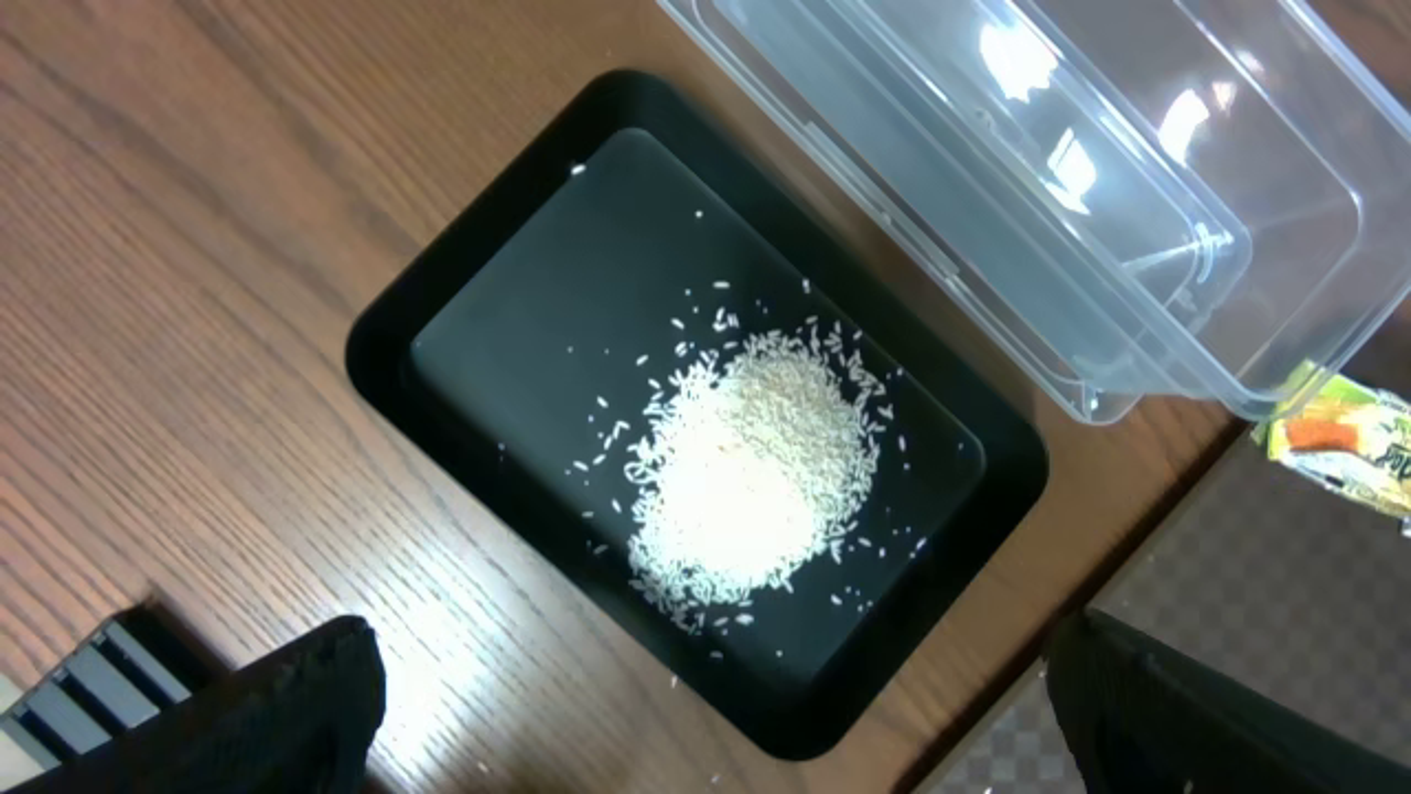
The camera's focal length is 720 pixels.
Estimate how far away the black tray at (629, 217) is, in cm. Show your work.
Real size ≈ 28.7 cm
Edge pixels: (474, 204), (937, 619)
Size in pixels = √((937 - 474)² + (619 - 204)²) = 622 px
Depth = focal length · real size / size in pixels = 720 · 28.7 / 622 = 33.2 cm
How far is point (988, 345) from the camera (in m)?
0.363
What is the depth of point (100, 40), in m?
0.331
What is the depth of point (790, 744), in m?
0.332
